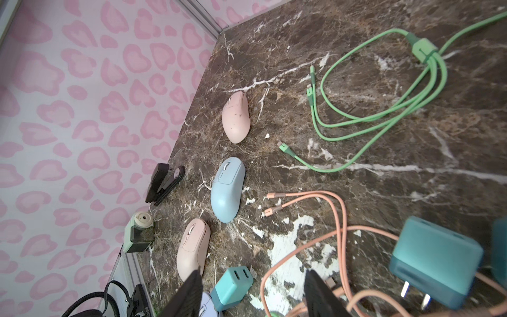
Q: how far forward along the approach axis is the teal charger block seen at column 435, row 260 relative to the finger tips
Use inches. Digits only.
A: 1.0
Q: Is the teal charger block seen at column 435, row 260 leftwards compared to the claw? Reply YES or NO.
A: NO
